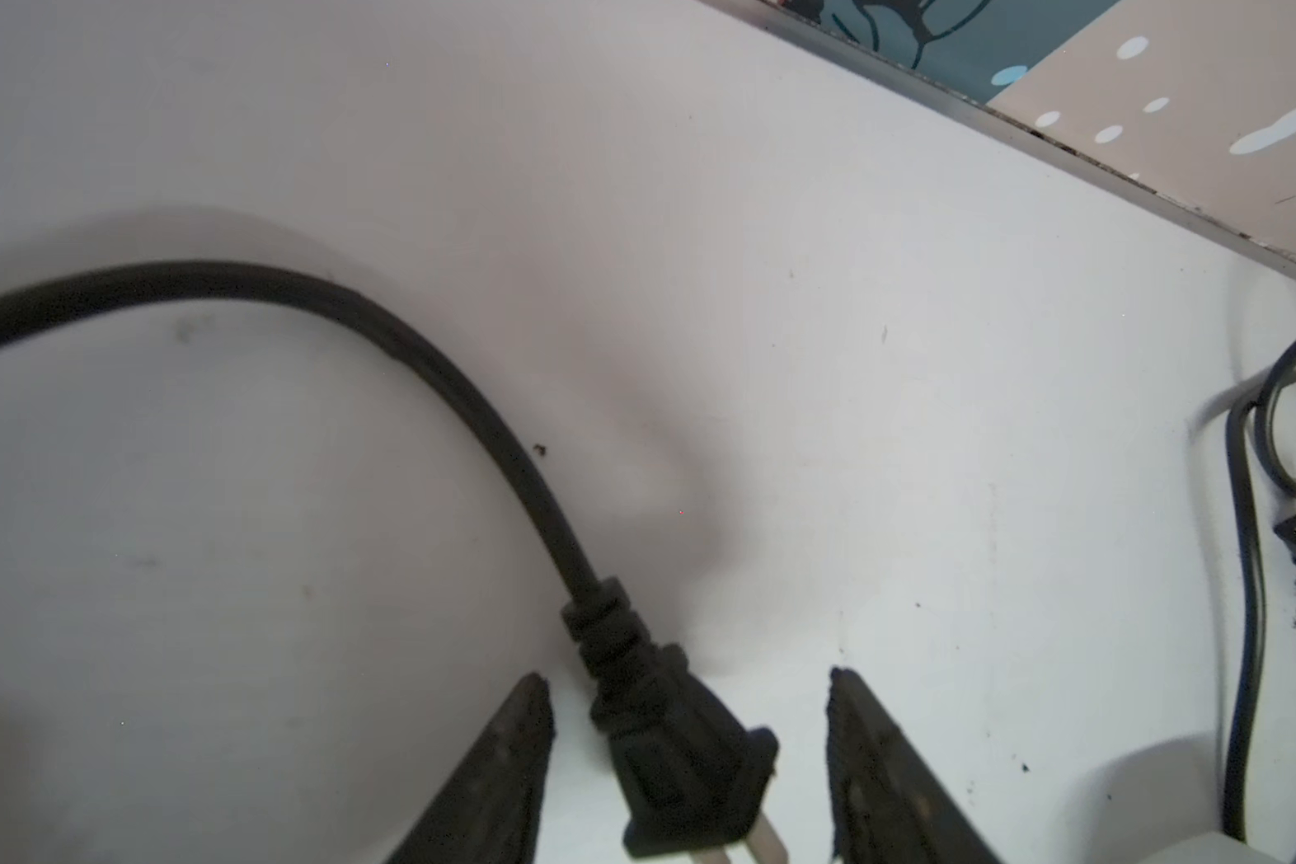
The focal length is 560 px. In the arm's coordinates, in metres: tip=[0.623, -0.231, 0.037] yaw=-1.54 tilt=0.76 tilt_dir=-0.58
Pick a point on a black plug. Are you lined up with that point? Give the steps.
Black plug: at (687, 763)
Spot straight below the gripper: (687, 696)
Gap right in the image ≈ -0.003 m
Gap up in the image ≈ -0.006 m
Image right, in the arm's axes = (cos(yaw), sin(yaw)) = (cos(-1.54), sin(-1.54)) = (0.031, -1.000)
Image up, in the arm's axes = (-sin(yaw), cos(yaw)) = (1.000, 0.031)
Move = gap right × image right + gap up × image up = -0.003 × (0.031, -1.000) + (-0.006) × (1.000, 0.031) = (-0.006, 0.003) m
Target = tip + move = (0.623, -0.231) + (-0.006, 0.003) = (0.617, -0.228) m
Distance to move = √((-0.006)² + 0.003²) = 0.007 m
Lined up (within 0.02 m)? 0.007 < 0.02, so yes
